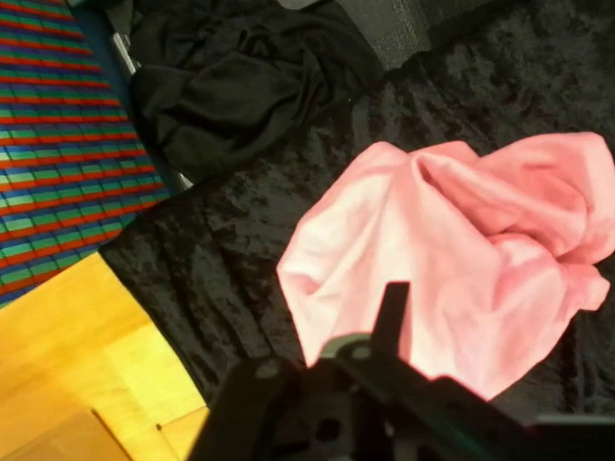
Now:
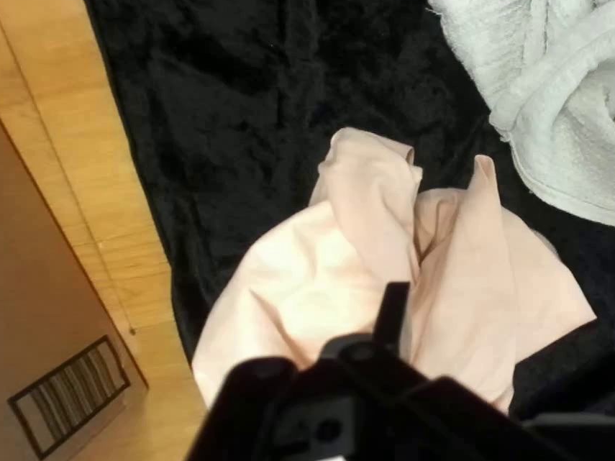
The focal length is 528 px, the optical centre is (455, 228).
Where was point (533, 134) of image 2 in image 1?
out of view
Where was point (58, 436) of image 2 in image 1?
out of view
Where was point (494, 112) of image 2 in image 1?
out of view
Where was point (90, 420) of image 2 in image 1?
out of view
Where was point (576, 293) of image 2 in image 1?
out of view
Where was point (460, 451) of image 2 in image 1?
on the gripper
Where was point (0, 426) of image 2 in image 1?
out of view
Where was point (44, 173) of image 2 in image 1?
out of view
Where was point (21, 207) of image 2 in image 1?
out of view
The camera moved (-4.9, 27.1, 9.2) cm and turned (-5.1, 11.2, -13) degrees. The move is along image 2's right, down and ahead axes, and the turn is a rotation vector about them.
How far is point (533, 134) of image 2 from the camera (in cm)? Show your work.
In image 1: out of view, so can't triangulate
Depth by eye ≈ 26.6 cm
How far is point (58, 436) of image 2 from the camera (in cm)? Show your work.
In image 1: out of view, so can't triangulate
Depth by eye ≈ 29.1 cm
